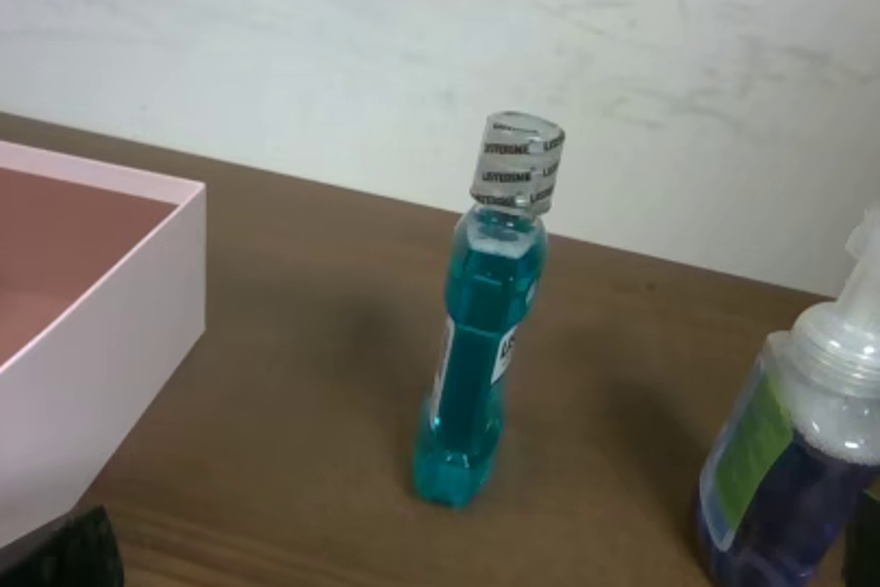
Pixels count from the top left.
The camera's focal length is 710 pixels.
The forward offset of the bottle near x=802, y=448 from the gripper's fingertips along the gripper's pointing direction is 5.8 inches.
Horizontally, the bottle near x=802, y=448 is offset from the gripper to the right.
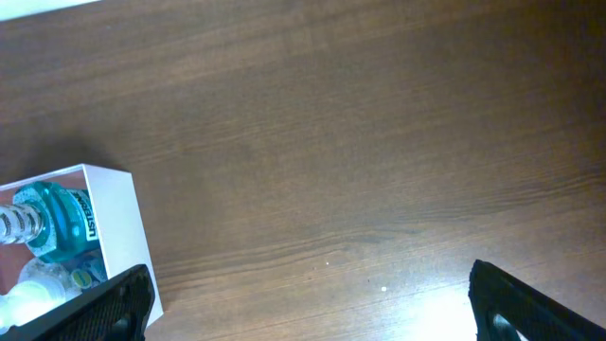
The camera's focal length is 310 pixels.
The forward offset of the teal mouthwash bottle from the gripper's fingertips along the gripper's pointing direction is 6.3 inches.
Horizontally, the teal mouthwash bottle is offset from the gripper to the left.
